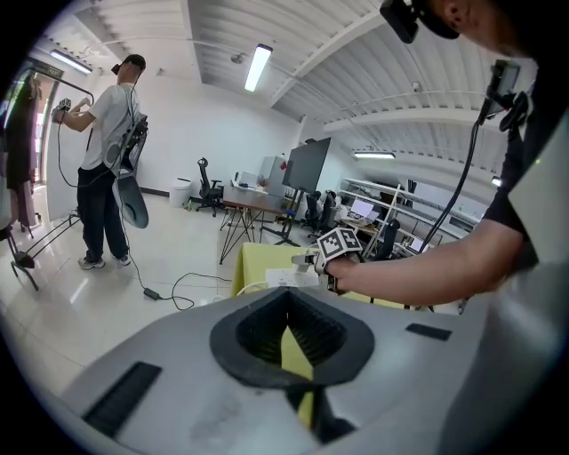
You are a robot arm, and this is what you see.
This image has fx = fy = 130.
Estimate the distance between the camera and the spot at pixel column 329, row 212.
9.0 feet
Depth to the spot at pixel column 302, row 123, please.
9.7 feet
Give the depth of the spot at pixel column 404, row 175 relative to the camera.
9.2 feet
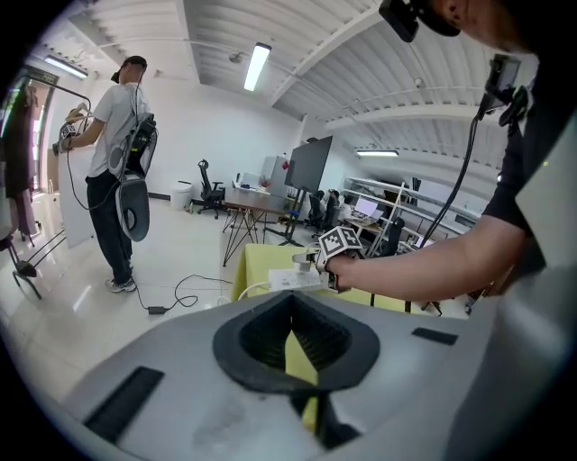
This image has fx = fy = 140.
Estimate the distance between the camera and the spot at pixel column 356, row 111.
6.9 feet
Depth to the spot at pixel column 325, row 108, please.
7.9 feet
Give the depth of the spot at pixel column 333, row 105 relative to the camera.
7.3 feet
